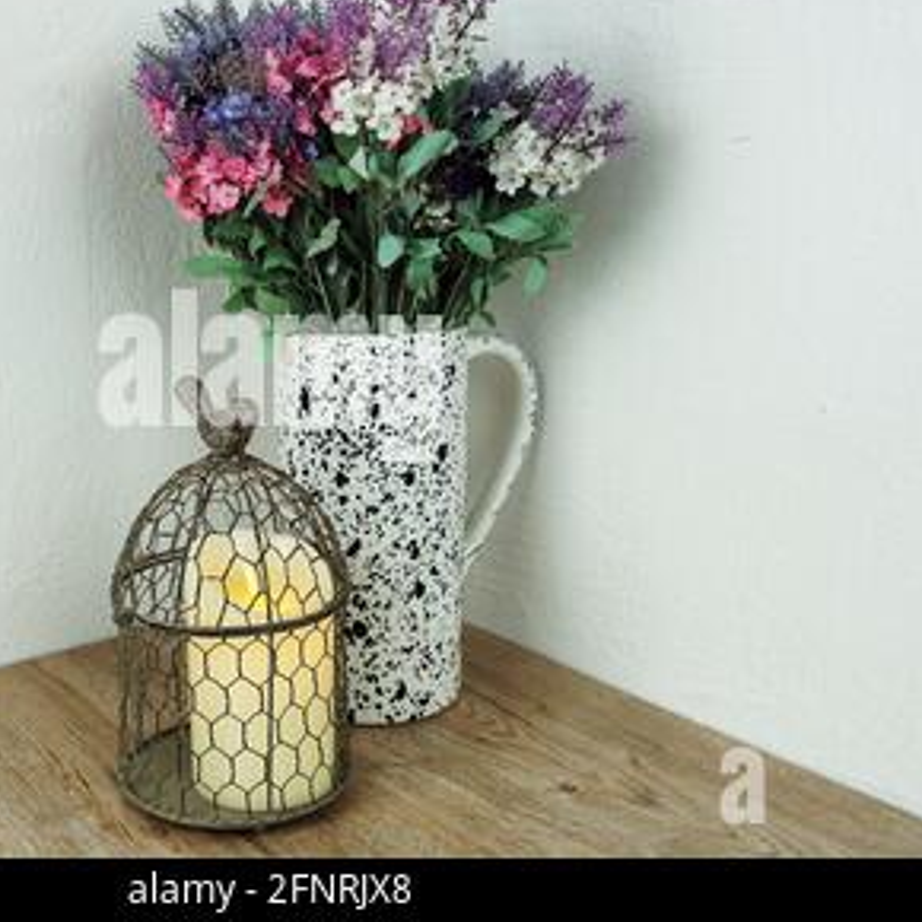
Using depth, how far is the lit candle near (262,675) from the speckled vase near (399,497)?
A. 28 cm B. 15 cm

B

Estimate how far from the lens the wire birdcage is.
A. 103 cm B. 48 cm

A

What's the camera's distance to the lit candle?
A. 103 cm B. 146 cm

A

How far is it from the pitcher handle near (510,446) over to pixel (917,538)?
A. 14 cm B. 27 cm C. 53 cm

B

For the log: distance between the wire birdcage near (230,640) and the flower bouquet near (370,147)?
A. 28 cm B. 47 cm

A

